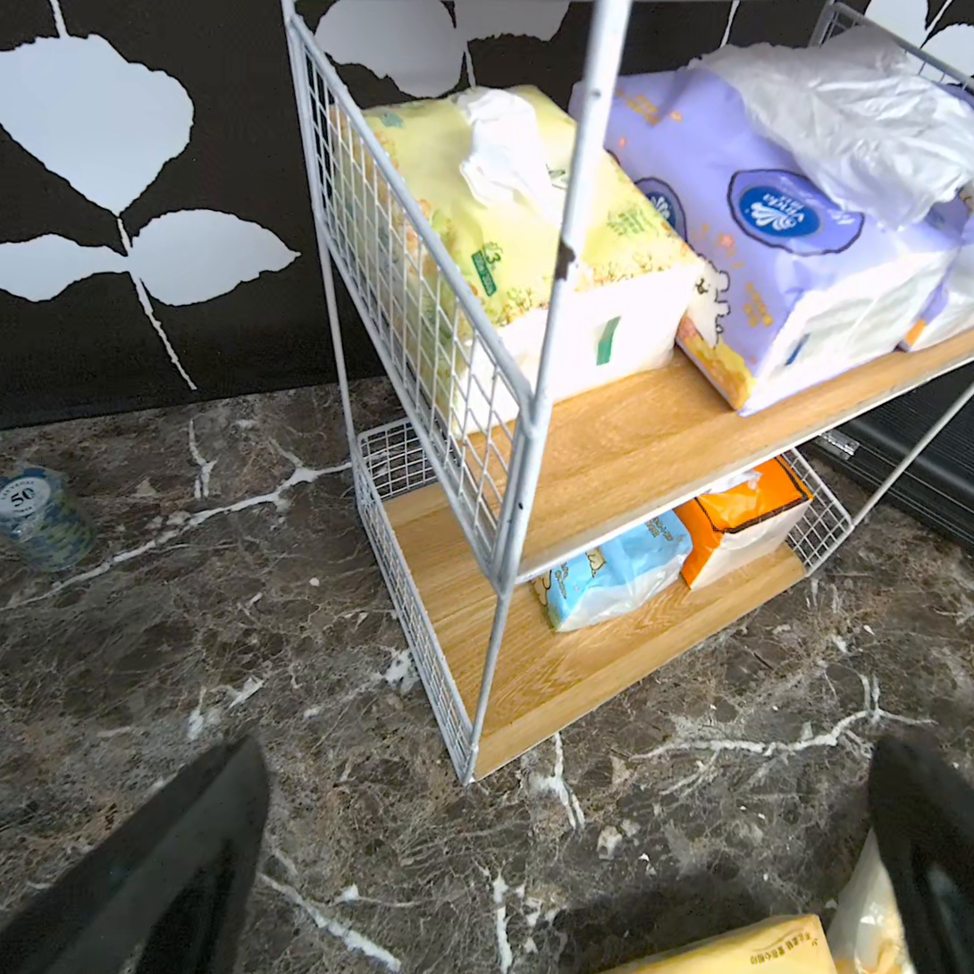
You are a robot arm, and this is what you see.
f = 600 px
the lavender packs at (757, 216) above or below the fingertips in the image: Above.
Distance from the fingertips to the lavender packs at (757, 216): 16 centimeters.
